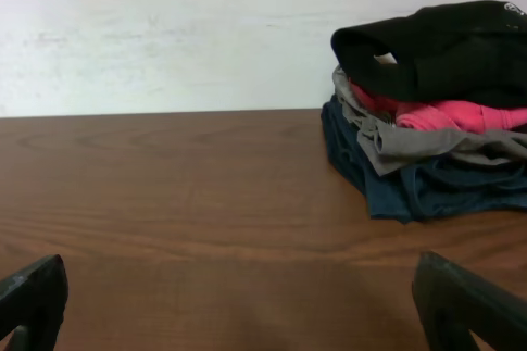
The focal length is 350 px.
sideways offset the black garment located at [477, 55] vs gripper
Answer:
right 225mm
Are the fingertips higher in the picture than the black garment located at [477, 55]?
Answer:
no
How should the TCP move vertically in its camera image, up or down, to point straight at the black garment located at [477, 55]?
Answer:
up
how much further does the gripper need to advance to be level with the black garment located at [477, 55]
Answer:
~267mm
